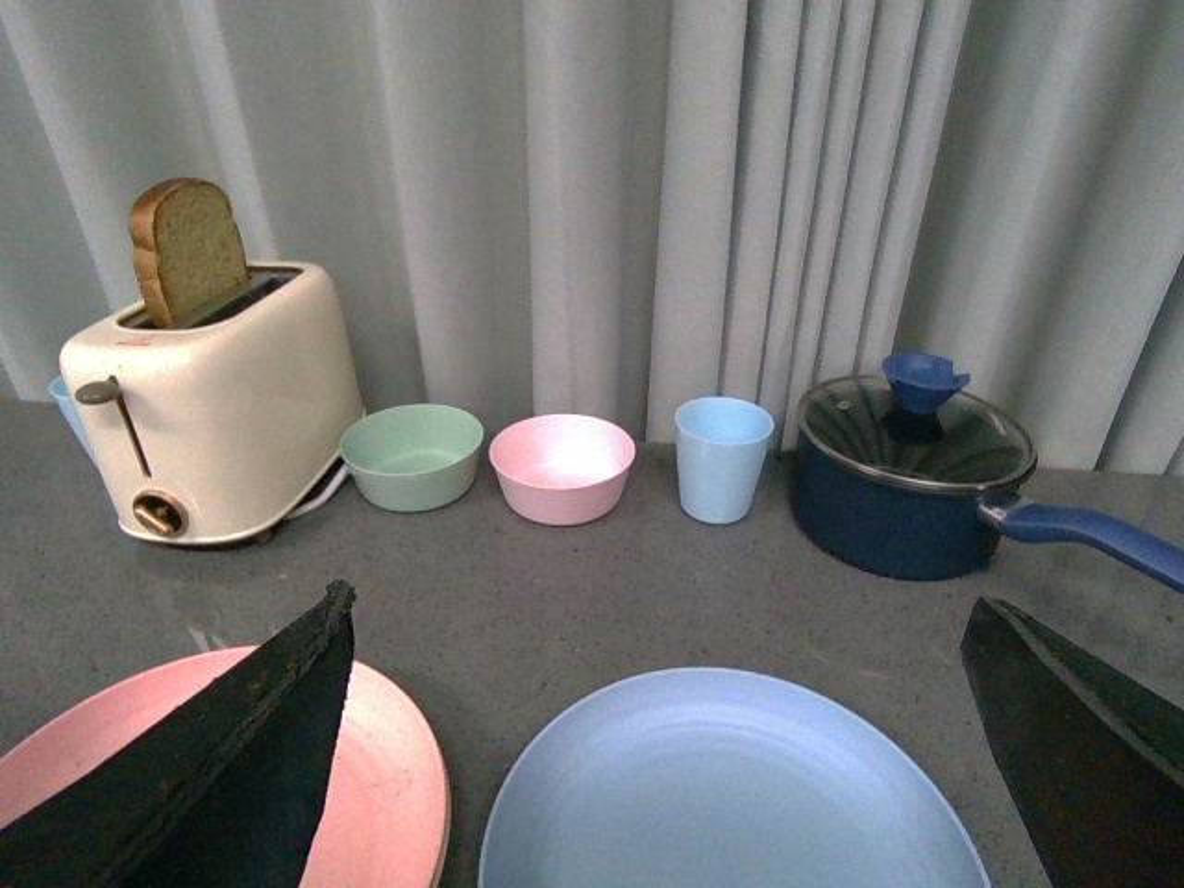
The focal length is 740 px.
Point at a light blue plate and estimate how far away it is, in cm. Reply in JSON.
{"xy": [685, 777], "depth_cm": 38.7}
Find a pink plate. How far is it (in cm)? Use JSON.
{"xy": [383, 824], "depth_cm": 35.3}
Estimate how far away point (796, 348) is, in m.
0.64
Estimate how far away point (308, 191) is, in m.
0.63
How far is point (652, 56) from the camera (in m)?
0.55
